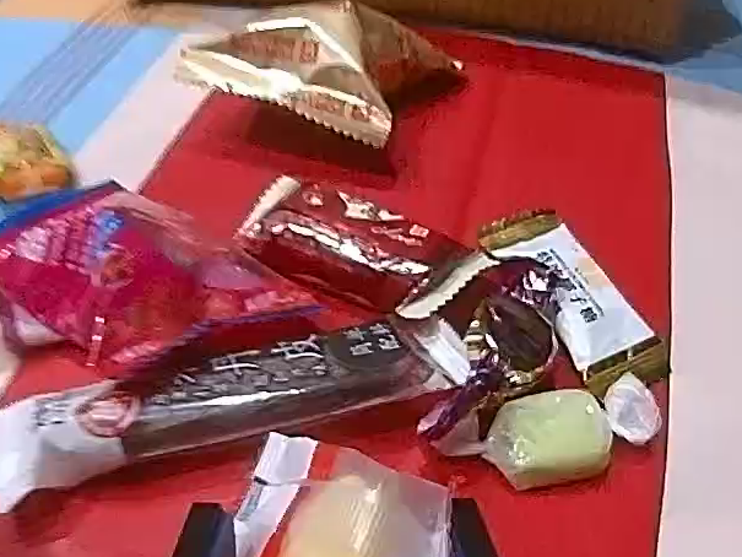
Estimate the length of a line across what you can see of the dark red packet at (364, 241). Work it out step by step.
Physical size ≈ 2.5 cm
Opposite edges: (338, 298), (382, 206)
Size in the image = √((382 − 338)² + (298 − 206)²) = 102 px
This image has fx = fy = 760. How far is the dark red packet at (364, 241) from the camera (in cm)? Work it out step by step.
Depth = focal length × physical size ÷ size in the image = 760 × 2.5 ÷ 102 = 18.6 cm
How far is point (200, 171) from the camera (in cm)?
22.7
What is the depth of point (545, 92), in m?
0.25
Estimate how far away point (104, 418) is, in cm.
15.0
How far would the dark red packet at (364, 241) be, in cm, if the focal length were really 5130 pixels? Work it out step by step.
Depth = focal length × physical size ÷ size in the image = 5130 × 2.5 ÷ 102 = 125.7 cm
